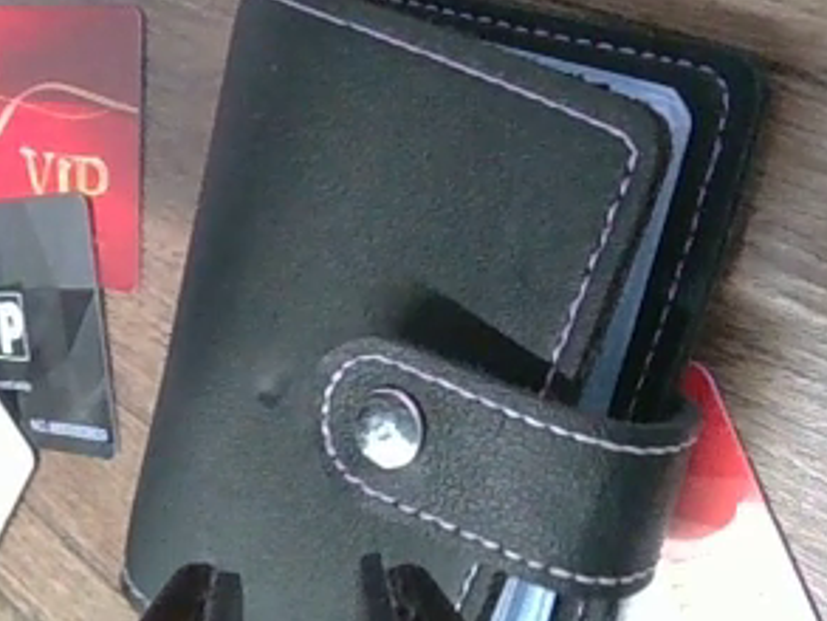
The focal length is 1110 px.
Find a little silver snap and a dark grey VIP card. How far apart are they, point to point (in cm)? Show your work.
Little silver snap: at (388, 427), depth ≈ 13.4 cm
Dark grey VIP card: at (32, 328), depth ≈ 23.5 cm
Difference across the image ≈ 6.6 cm
Depth difference = 23.5 - 13.4 = 10.1 cm
Straight-line distance = √(difference across the image² + depth difference²) = √(6.6² + 10.1²) = 12.1 cm
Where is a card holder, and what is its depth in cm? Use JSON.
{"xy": [433, 210], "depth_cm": 13.7}
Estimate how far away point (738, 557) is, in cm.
13.4
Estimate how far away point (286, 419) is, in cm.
15.8
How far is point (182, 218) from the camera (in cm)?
19.9
